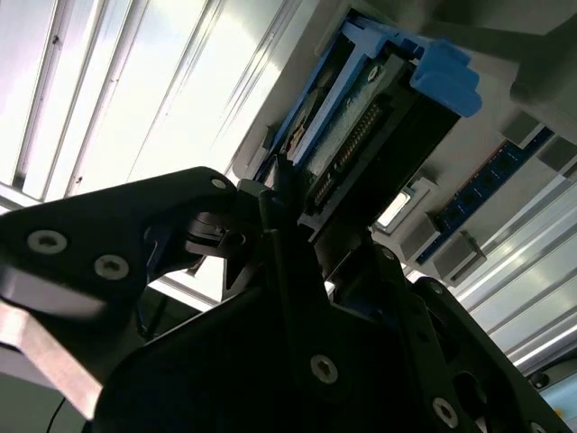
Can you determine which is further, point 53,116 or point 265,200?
point 53,116

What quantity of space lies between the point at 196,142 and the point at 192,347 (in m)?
0.222

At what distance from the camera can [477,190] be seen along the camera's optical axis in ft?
0.824

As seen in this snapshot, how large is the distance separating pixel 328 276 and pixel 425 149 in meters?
0.055

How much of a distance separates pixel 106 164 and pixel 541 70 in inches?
11.00

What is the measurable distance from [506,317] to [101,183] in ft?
1.275

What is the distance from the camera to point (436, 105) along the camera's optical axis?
0.101 metres

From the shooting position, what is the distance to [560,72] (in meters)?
0.098

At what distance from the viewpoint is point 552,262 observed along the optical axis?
1.005ft

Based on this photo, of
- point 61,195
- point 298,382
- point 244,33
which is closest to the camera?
point 298,382

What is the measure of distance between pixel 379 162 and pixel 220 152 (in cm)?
18.0

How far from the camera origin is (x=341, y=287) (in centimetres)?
12.5

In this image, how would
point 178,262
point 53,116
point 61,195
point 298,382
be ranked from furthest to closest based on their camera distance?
1. point 61,195
2. point 53,116
3. point 178,262
4. point 298,382

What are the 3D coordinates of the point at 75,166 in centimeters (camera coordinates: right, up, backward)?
(-16.9, 3.9, -28.3)

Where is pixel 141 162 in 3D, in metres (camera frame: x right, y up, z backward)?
(-0.113, 0.041, -0.278)

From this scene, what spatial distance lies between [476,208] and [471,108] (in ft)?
0.559

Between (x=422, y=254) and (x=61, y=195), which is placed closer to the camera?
(x=422, y=254)

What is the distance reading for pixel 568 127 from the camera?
4.07 inches

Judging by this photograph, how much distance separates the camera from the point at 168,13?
22.3cm

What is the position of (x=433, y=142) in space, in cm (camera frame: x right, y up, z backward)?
(4.4, 2.1, -10.6)

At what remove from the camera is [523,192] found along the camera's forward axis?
265 mm

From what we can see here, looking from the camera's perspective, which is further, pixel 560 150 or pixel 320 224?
pixel 560 150

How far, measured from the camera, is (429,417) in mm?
64
